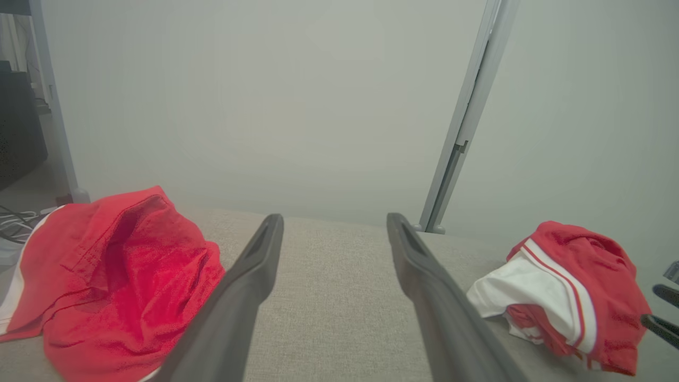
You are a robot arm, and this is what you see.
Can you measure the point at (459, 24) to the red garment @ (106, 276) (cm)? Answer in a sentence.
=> I get 74.5cm.
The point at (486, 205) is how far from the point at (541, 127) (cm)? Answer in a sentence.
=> It comes to 25.0cm.
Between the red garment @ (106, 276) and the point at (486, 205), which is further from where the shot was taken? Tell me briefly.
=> Farther: the point at (486, 205)
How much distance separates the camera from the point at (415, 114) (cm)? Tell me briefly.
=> Maybe 64.6cm.
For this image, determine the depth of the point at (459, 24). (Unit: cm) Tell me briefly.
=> Approximately 56.8cm.
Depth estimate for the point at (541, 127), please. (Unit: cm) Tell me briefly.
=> About 67.2cm.
